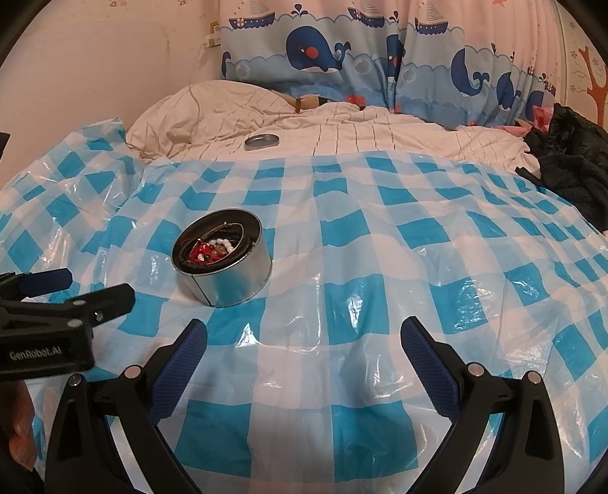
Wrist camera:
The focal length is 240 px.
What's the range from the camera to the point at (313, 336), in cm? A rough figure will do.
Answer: 18 centimetres, roughly.
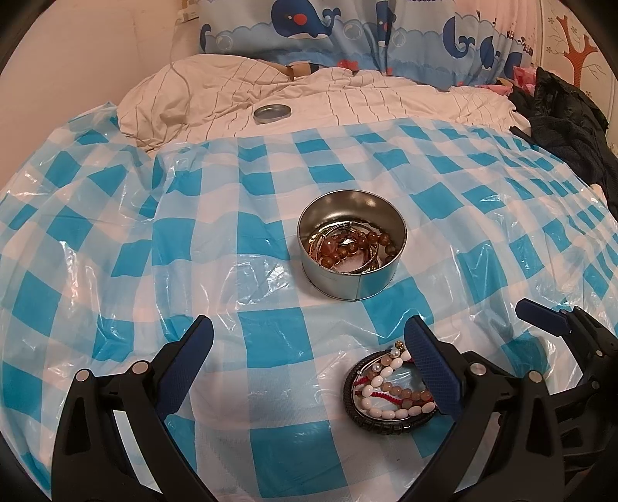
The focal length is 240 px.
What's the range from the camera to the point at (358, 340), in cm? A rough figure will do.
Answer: 18 centimetres, roughly.
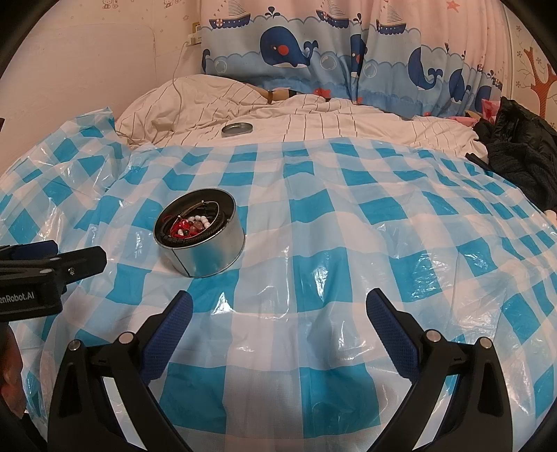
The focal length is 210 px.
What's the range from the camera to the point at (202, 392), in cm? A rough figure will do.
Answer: 11 centimetres, roughly.
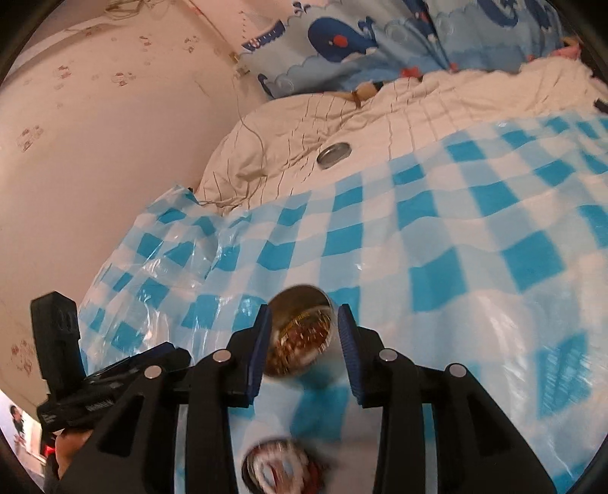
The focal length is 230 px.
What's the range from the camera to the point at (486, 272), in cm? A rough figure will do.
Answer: 15 centimetres, roughly.
